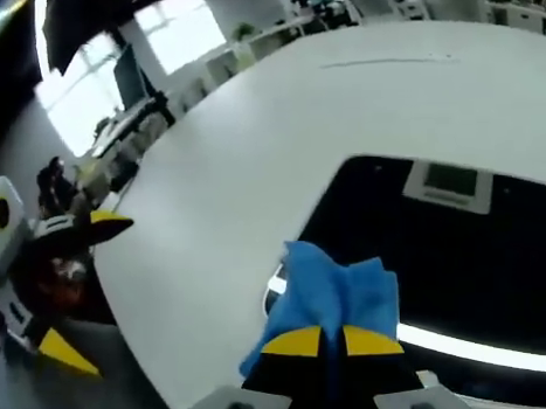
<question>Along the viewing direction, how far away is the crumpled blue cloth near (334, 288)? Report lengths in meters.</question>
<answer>It's roughly 0.11 metres from the lens.</answer>
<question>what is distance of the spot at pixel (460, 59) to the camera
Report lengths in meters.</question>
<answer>Estimated at 0.29 metres.</answer>
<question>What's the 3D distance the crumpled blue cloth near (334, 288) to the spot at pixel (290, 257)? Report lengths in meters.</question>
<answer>About 0.03 metres, straight-line.</answer>
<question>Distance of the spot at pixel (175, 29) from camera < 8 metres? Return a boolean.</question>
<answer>true</answer>
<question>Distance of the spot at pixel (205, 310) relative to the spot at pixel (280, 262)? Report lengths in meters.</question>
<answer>About 0.07 metres apart.</answer>
